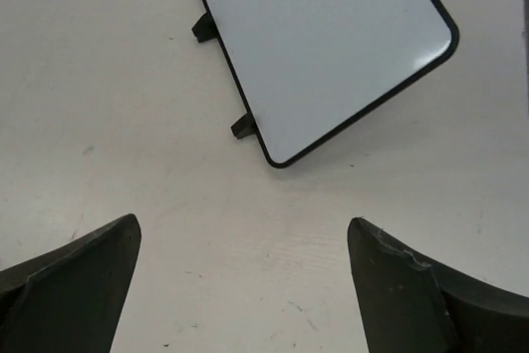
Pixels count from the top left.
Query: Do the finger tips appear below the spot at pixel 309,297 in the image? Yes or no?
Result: No.
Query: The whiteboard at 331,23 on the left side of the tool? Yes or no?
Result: no
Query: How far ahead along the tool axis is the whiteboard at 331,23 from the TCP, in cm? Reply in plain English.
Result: The forward distance from the fingertips along the gripper's axis to the whiteboard at 331,23 is 26.9 centimetres.
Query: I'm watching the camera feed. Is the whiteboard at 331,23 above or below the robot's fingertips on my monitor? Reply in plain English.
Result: The whiteboard at 331,23 appears above the robot's fingertips in the image.
